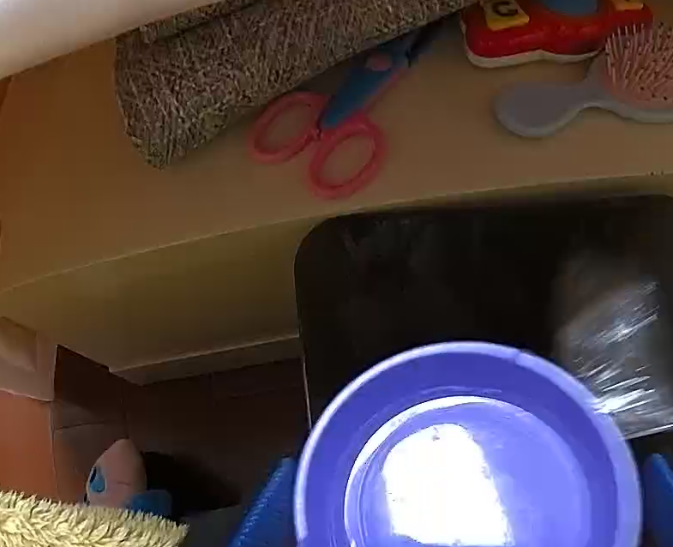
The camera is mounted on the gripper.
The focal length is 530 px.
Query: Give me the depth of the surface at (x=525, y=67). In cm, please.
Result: 23.8
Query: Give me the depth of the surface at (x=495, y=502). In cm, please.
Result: 11.0
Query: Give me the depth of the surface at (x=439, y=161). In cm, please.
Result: 22.7
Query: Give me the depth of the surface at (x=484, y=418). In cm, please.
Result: 12.1
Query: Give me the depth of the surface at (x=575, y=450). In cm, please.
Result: 10.9
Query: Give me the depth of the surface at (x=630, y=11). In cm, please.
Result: 23.0
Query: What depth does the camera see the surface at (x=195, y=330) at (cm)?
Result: 34.9
